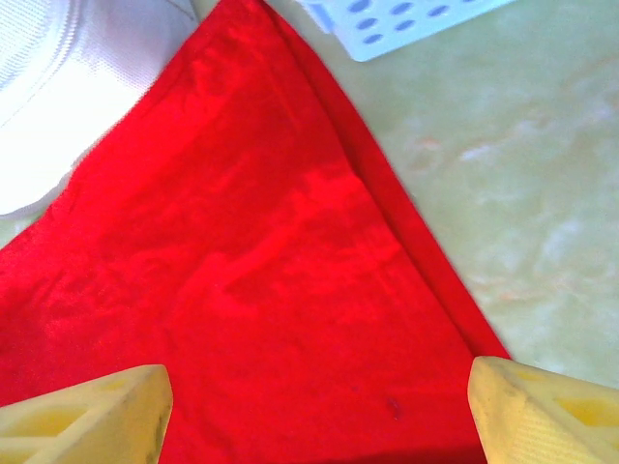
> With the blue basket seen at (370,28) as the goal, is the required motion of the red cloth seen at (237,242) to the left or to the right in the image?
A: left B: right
B
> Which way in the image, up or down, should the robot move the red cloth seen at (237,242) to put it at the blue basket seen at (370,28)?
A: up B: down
A
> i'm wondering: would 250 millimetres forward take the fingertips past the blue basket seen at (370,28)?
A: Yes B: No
A
